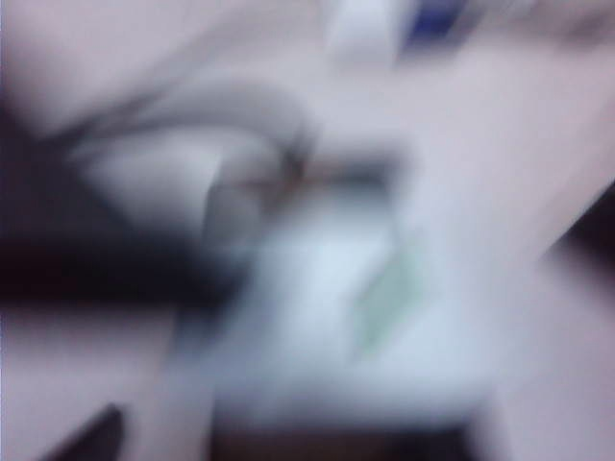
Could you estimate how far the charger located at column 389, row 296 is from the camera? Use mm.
162 millimetres
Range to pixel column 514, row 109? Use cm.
21.1 centimetres
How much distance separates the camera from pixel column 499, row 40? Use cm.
23.7 centimetres
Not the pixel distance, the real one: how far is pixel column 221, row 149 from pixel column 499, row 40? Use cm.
16.1 centimetres
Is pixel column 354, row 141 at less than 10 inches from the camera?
yes
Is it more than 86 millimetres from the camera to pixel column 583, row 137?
yes
